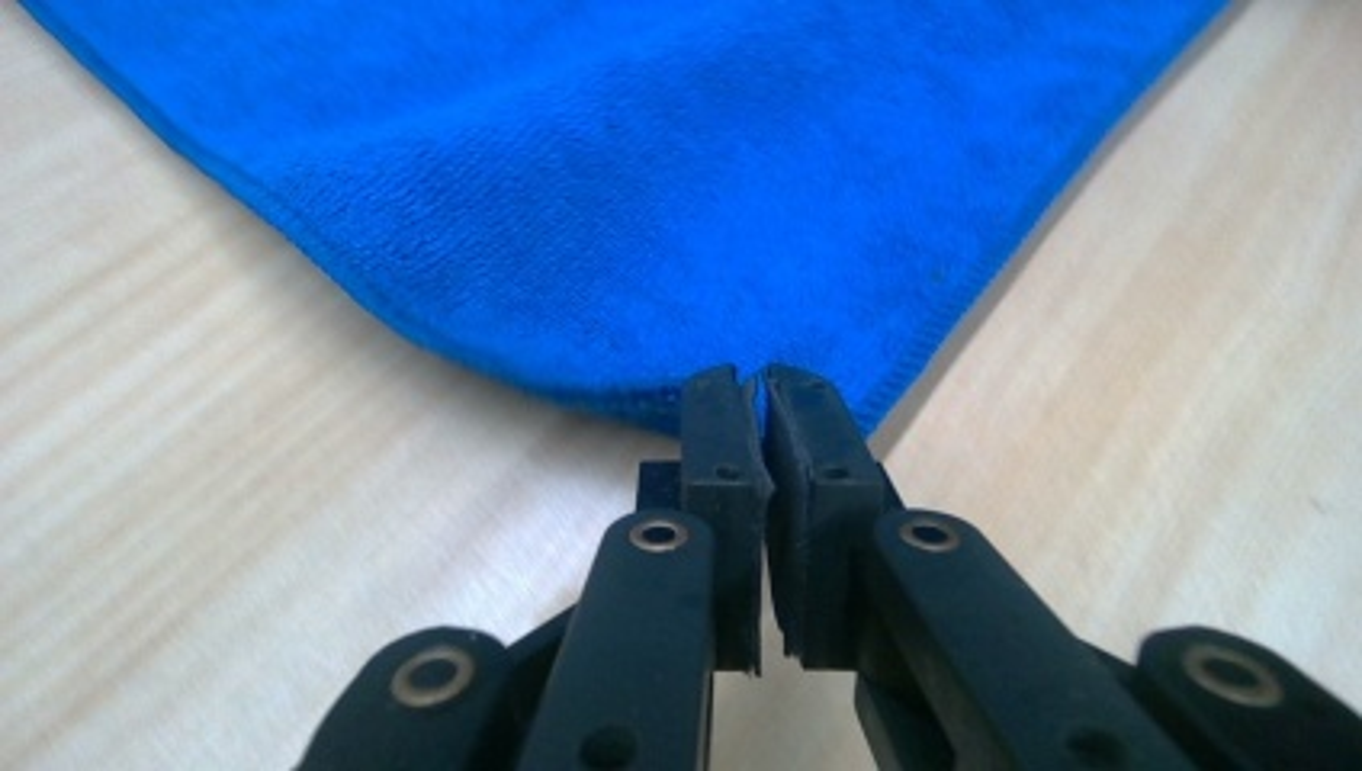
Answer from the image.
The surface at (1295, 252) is 0.0 centimeters above the work surface.
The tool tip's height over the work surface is 2.5 centimeters.
